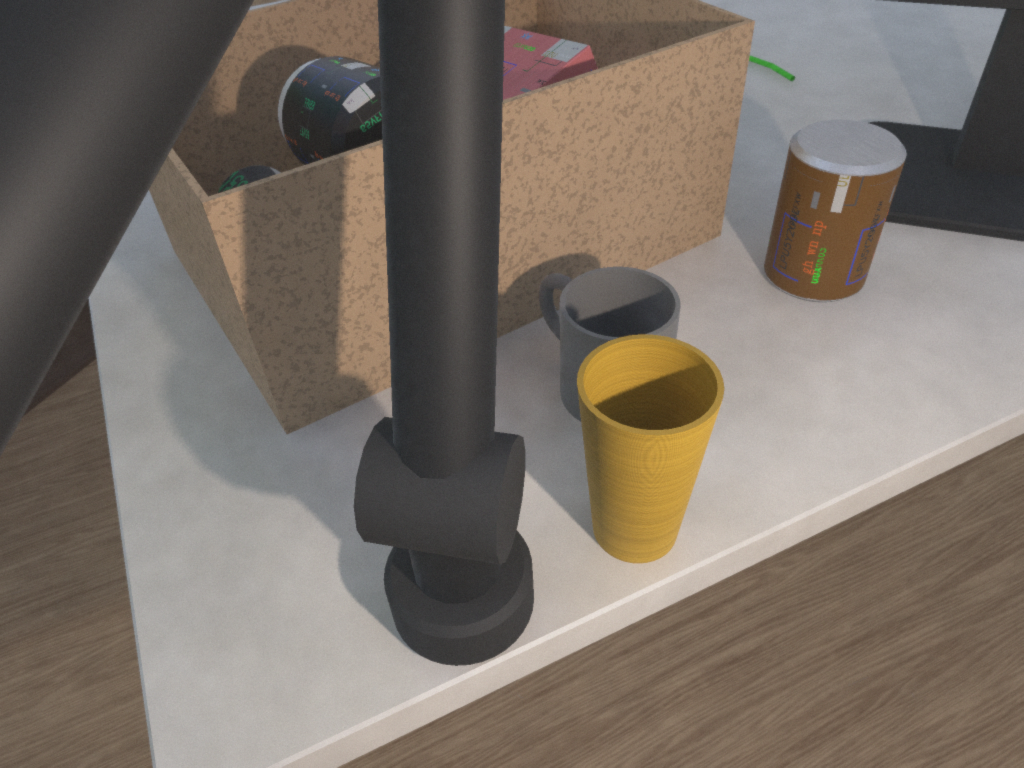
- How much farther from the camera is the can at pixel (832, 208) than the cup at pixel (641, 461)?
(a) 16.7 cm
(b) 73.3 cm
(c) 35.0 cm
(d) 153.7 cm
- a
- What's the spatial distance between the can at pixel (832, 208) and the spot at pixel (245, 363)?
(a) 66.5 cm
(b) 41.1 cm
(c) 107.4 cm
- b
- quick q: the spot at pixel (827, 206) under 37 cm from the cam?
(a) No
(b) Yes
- a
